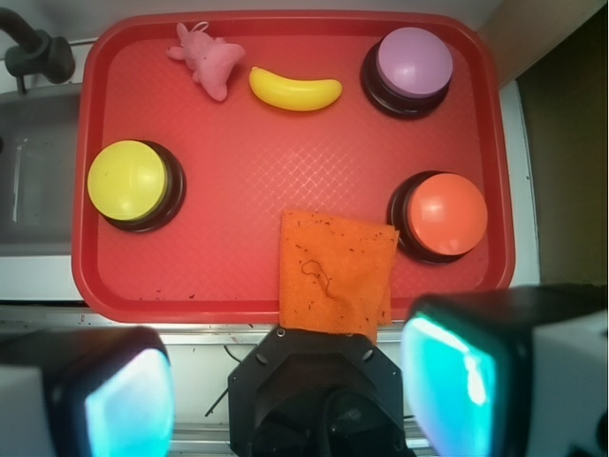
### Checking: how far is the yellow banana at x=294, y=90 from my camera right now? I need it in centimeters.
Approx. 28.7 cm

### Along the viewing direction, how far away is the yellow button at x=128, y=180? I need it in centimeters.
Approx. 26.2 cm

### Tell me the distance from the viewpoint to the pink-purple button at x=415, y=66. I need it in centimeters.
Approx. 27.2 cm

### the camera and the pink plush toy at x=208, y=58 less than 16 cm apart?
No

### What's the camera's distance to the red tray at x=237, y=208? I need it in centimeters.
Approx. 29.6 cm

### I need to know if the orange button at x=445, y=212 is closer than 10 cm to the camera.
No

